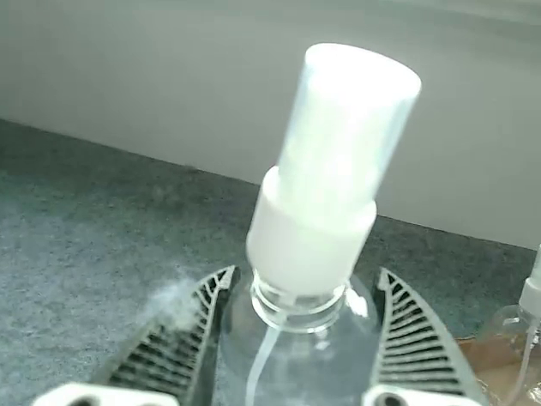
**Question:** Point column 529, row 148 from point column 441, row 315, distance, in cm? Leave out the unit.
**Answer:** 19.4

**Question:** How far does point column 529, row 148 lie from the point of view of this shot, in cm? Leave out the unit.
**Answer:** 39.0

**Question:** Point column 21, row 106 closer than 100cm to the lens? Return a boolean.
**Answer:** True

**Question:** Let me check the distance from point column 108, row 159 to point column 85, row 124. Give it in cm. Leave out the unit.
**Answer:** 7.3

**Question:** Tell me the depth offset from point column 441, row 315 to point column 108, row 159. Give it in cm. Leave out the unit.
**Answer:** 18.2

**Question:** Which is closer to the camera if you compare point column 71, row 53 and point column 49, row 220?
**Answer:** point column 49, row 220

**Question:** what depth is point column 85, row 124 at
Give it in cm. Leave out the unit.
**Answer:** 56.7

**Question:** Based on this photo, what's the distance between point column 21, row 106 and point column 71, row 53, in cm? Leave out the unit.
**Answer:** 14.5

